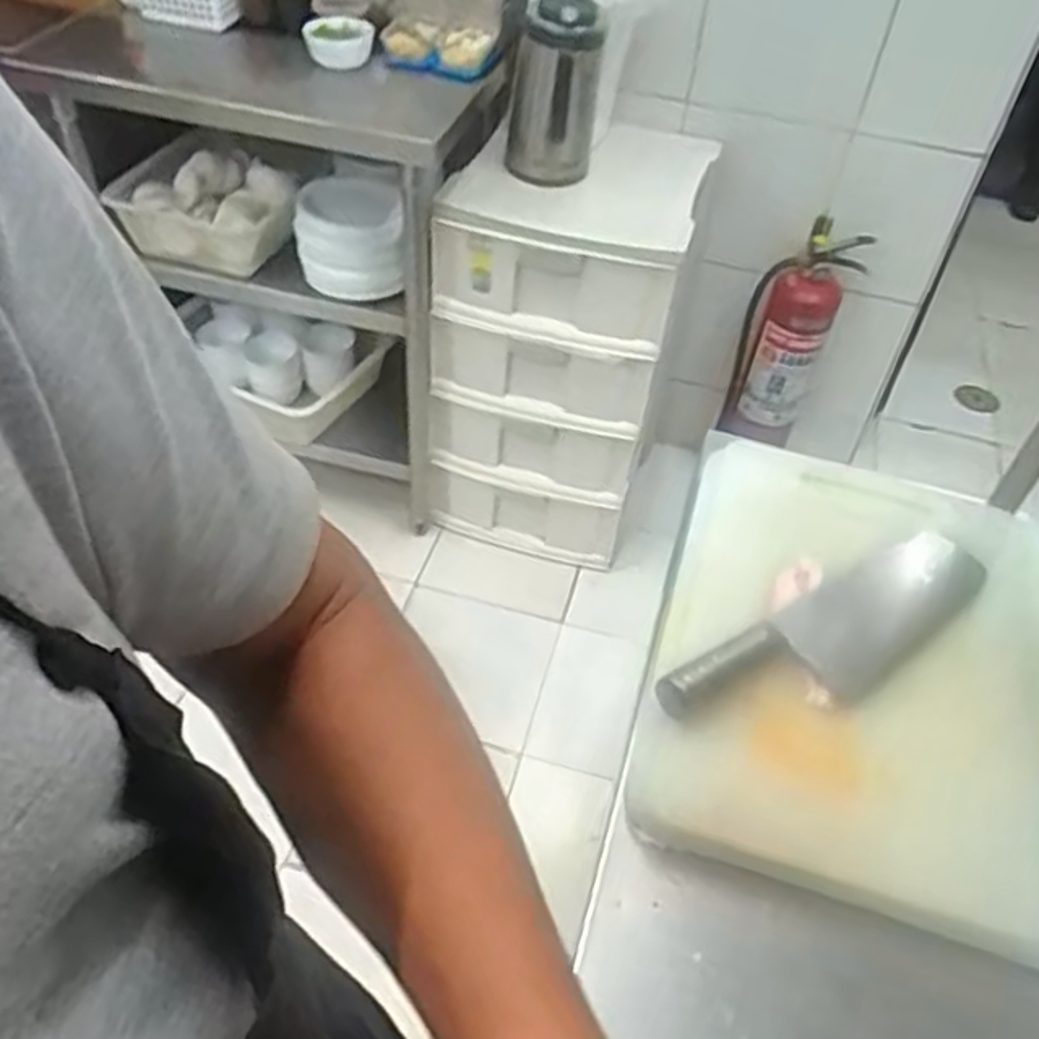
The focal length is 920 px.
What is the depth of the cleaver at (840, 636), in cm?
69.6
